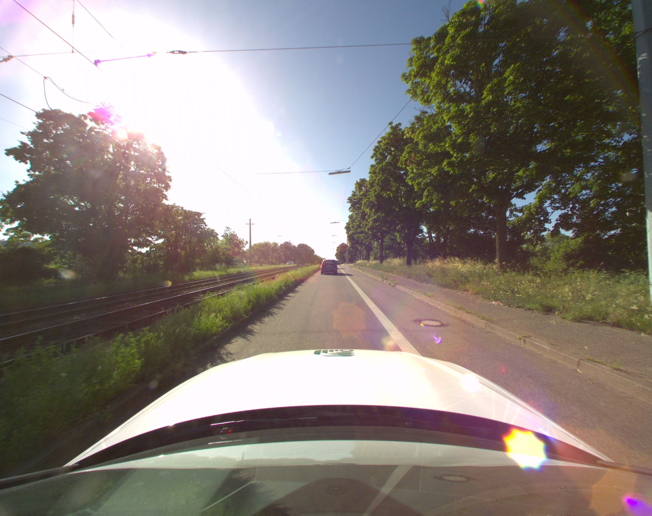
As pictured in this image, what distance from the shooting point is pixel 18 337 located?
4.67 meters

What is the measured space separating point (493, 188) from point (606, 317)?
5.23m

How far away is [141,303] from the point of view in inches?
328

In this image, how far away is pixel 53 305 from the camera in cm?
842

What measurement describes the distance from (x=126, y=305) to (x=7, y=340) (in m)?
3.50

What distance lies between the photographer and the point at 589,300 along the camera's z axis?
5.34 meters

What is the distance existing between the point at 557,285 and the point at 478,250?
1544cm

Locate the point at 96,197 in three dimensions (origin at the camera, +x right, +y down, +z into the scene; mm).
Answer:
(-15453, -3863, 16141)

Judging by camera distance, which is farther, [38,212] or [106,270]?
[106,270]

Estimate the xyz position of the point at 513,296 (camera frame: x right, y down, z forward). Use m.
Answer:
(5.20, 1.12, 6.94)

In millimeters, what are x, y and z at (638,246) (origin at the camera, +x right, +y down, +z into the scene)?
(15661, -515, 12421)

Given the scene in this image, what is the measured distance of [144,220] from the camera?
20.5 meters

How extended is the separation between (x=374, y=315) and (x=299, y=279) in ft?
33.9

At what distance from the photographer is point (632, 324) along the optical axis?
437cm

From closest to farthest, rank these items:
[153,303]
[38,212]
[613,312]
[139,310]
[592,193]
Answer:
[613,312]
[139,310]
[153,303]
[592,193]
[38,212]

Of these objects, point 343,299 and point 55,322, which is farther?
point 343,299

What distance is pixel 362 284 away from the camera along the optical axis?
1422cm

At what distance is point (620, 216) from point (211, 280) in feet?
82.6

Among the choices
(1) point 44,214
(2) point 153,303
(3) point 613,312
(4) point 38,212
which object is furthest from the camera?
(1) point 44,214

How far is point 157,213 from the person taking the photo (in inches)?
807

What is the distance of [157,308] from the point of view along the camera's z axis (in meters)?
7.96

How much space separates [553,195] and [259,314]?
13.4m

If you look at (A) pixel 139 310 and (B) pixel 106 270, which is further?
(B) pixel 106 270
